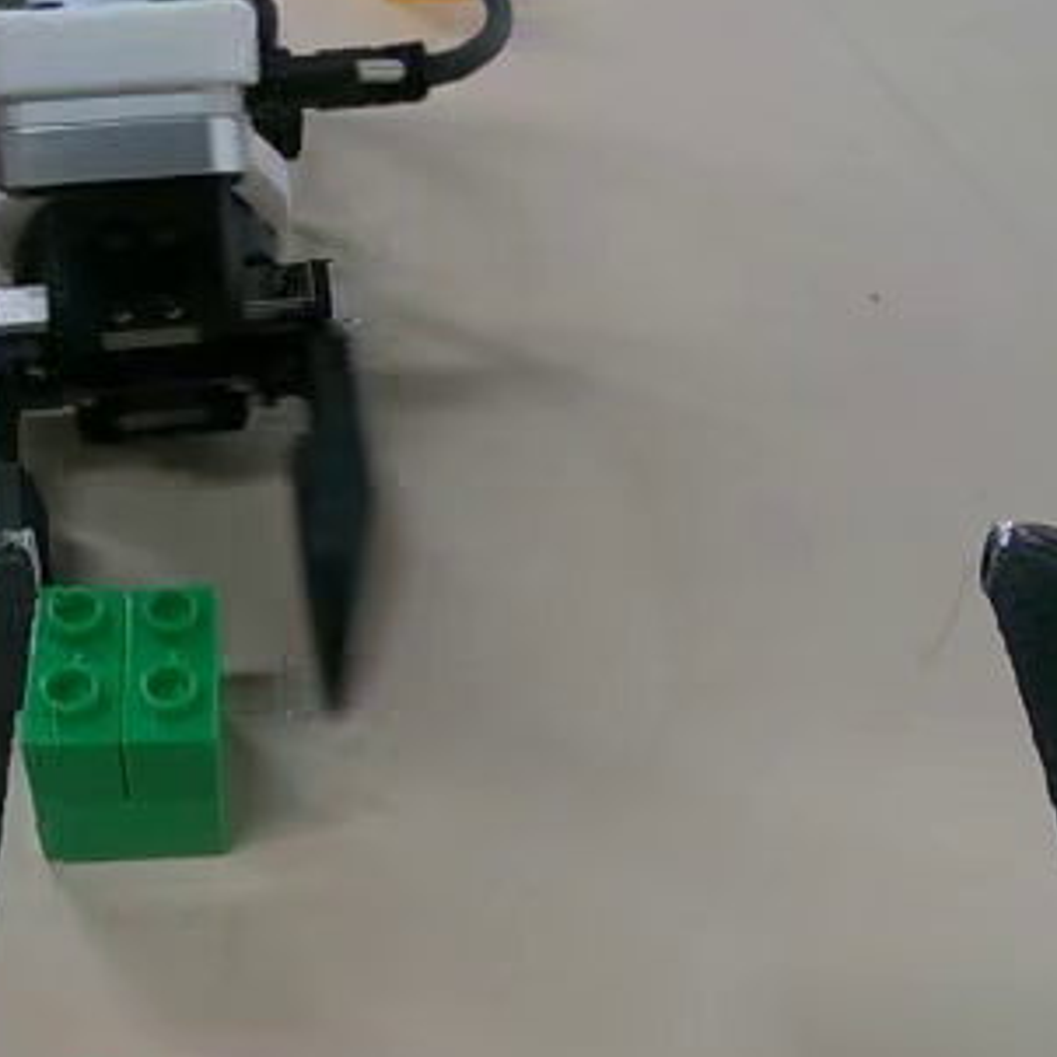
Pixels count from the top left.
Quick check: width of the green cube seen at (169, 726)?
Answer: 0.015 metres.
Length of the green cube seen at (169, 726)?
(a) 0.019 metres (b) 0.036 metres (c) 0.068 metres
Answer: b
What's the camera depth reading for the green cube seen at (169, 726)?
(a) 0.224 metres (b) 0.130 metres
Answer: a
